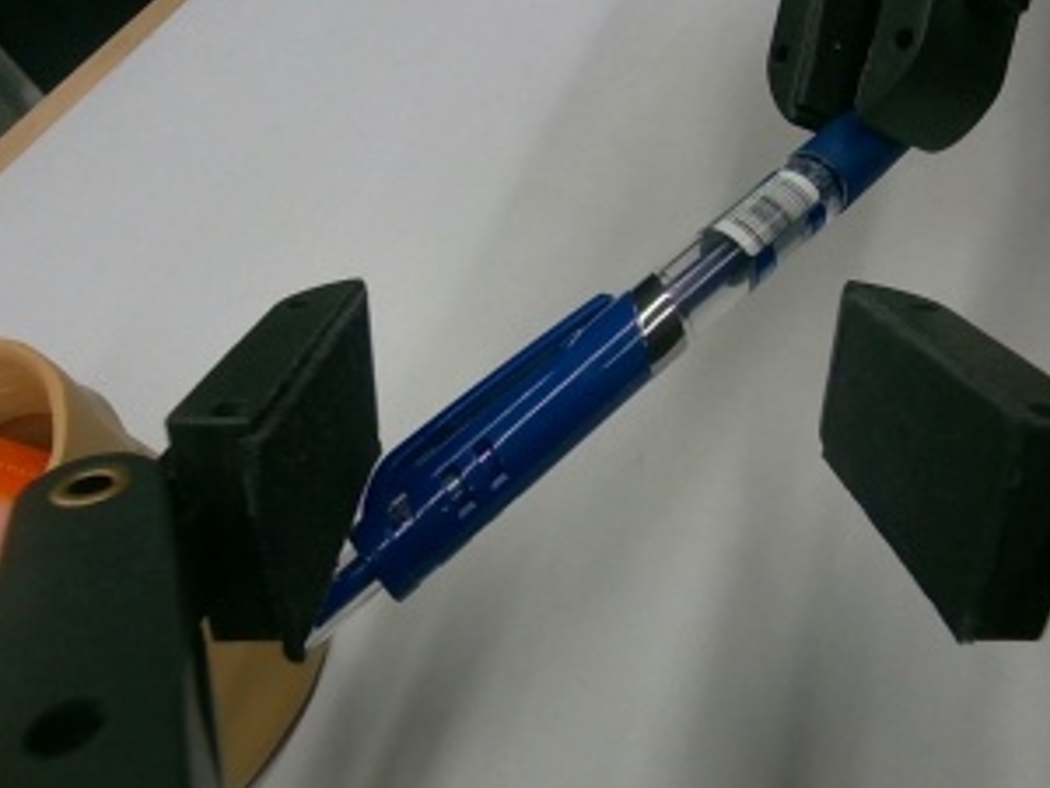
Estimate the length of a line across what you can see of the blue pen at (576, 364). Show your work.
Actual span ≈ 1.3 cm
Opposite edges: (550, 335), (615, 408)
Apparent span = sqrt((615 - 550)^2 + (408 - 335)^2) = 98 px
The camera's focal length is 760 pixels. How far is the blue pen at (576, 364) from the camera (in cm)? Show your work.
Depth = focal length * actual span / apparent span = 760 * 1.3 / 98 = 10.1 cm
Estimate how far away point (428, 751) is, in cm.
14.5
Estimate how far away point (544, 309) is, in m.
0.21
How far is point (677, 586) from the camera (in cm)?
15.0
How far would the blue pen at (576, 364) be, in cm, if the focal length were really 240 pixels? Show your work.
Depth = focal length * actual span / apparent span = 240 * 1.3 / 98 = 3.2 cm
